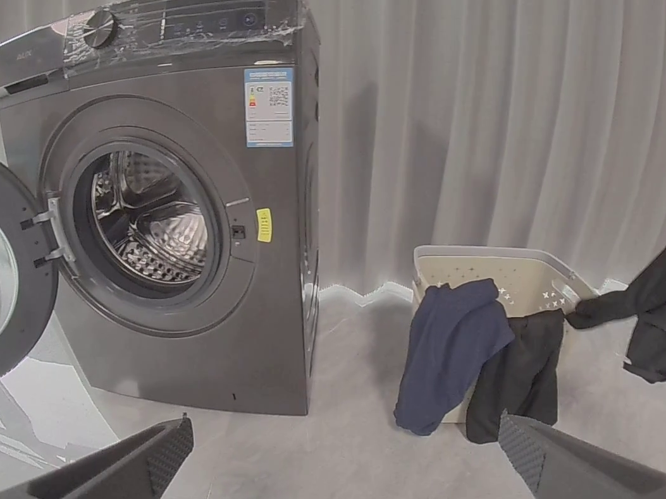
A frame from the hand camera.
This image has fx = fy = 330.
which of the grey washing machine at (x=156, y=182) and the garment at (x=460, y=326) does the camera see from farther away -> the grey washing machine
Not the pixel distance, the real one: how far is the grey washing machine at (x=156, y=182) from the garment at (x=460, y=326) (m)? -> 0.784 m
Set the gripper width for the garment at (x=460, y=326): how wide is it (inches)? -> 6.0 in
